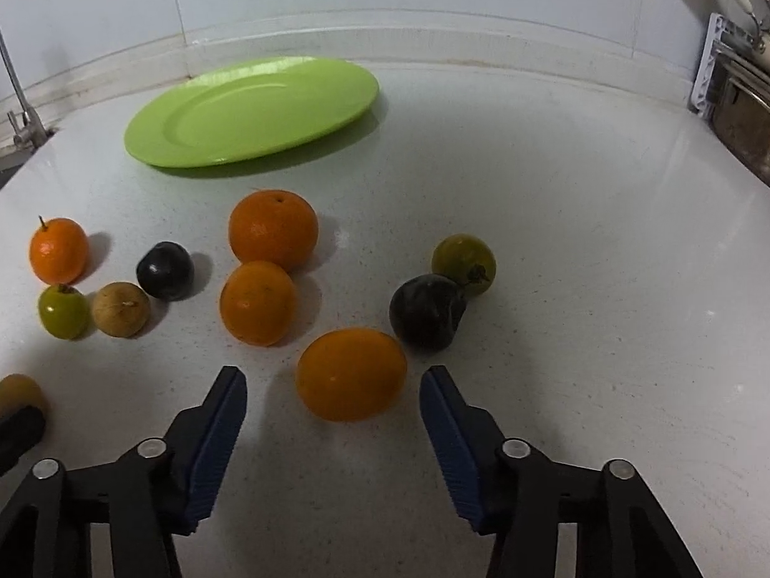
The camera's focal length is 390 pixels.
[INFO] the orange at pixel (351, 373) width across (mm): 37
[INFO] depth reading for the orange at pixel (351, 373) (mm): 116
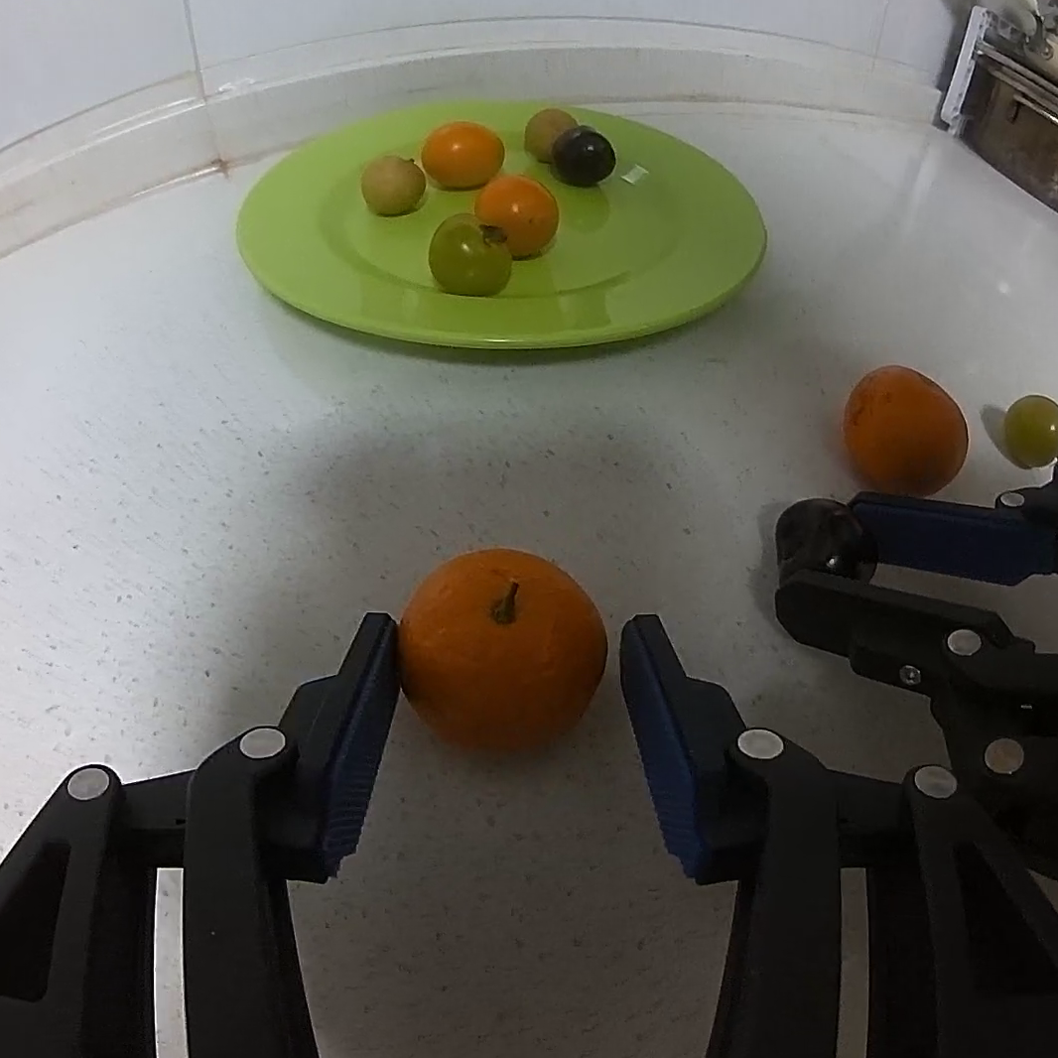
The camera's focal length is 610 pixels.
[INFO] the stemmed orange at pixel (503, 662) width across (mm): 38
[INFO] depth reading for the desk at pixel (121, 516) (mm): 151
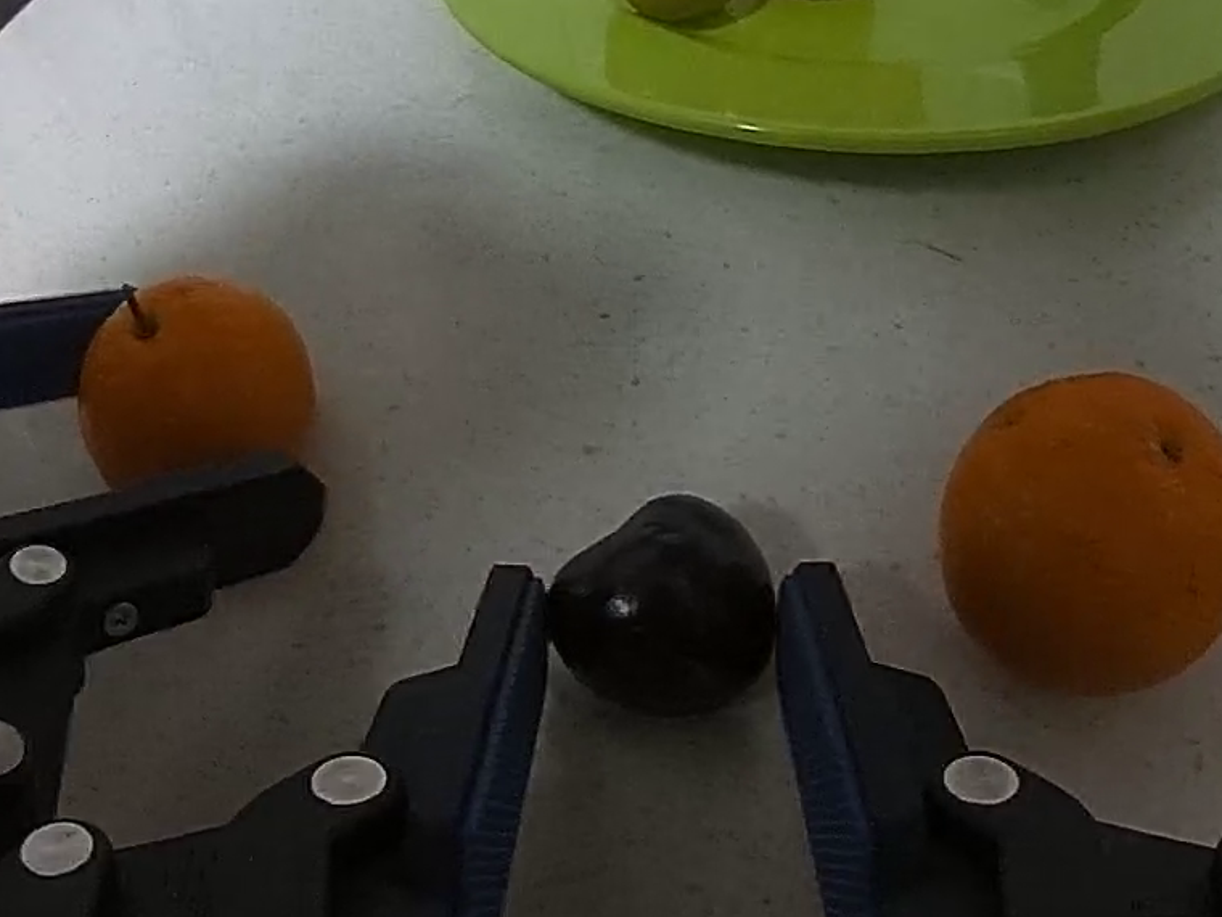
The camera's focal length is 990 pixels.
[INFO] the dark plum-like fruit at pixel (668, 625) width across (mm): 28
[INFO] depth reading for the green plate at pixel (1163, 58) (mm): 173
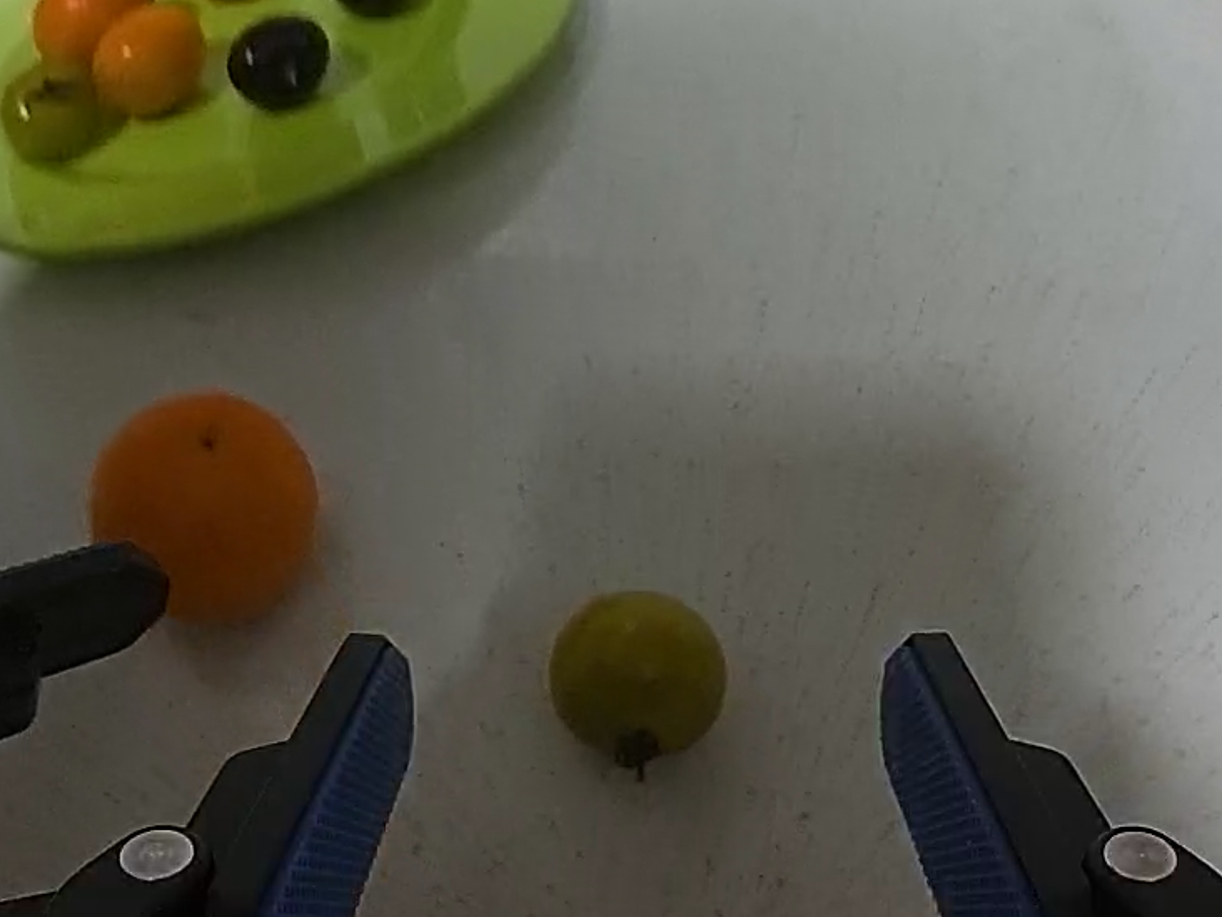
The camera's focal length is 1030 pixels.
[INFO] the small green fruit at pixel (640, 668) width across (mm): 28
[INFO] depth reading for the lime-green plate at pixel (466, 62) (mm): 262
